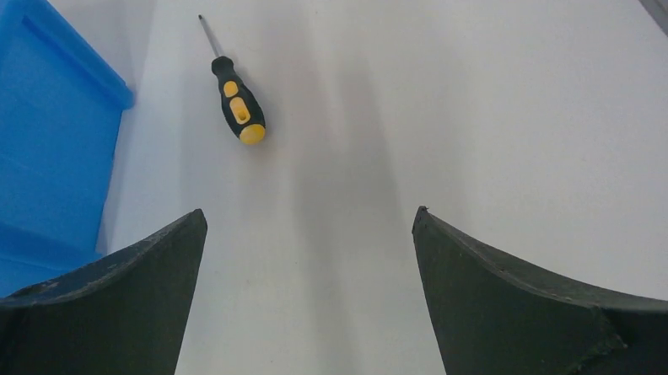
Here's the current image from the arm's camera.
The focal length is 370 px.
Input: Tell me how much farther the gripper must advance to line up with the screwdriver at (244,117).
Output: 10.1 centimeters
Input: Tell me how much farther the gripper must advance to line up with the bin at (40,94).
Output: 9.3 centimeters
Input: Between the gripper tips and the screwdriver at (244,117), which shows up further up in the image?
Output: the screwdriver at (244,117)
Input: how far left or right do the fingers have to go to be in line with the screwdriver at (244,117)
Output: left by 4.4 centimeters
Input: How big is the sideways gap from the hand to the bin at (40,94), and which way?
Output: left by 16.1 centimeters
